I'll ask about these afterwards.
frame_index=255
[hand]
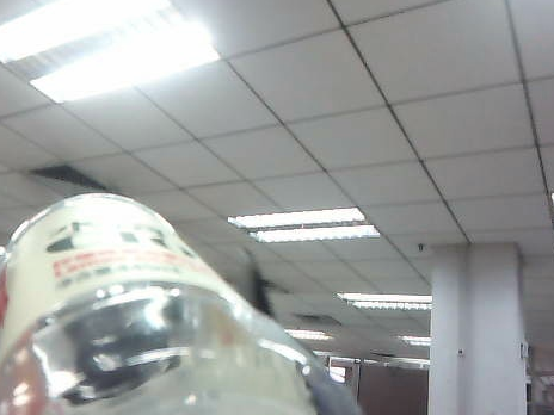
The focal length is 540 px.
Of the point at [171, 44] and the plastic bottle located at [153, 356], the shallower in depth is the plastic bottle located at [153, 356].
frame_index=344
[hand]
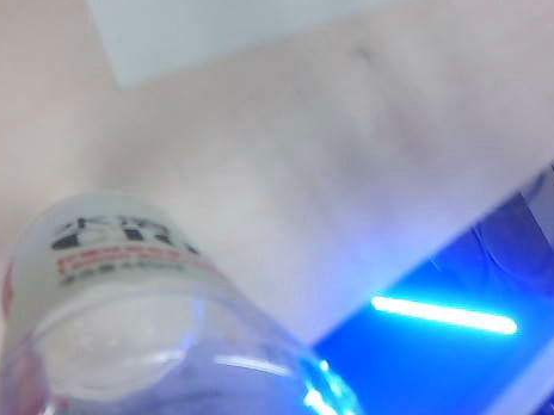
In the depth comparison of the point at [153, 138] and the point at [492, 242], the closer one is the point at [153, 138].
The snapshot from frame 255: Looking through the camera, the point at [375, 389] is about four hundred twenty-six centimetres away.
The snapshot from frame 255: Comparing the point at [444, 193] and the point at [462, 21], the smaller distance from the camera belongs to the point at [462, 21].
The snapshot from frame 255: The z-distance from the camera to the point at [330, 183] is three hundred sixty-three centimetres.
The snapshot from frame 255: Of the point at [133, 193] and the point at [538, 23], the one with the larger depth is the point at [133, 193].
